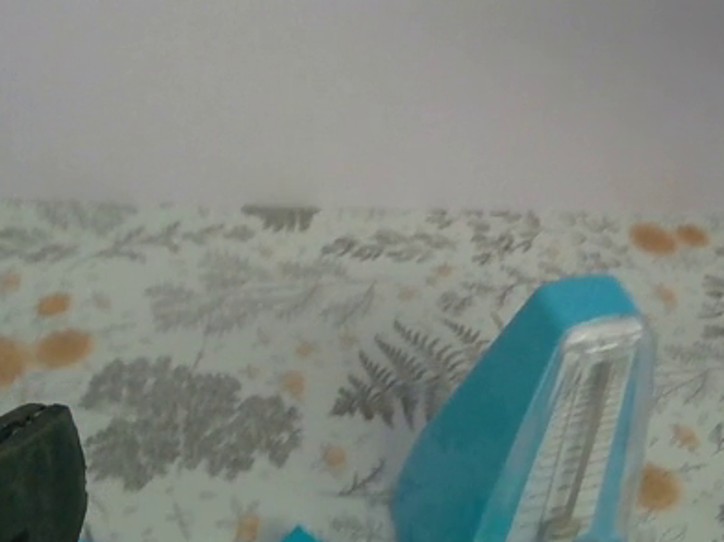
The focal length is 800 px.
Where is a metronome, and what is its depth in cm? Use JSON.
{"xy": [519, 476], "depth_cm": 33.2}
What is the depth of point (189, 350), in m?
0.504
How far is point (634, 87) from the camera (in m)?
0.623
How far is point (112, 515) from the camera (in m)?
0.412
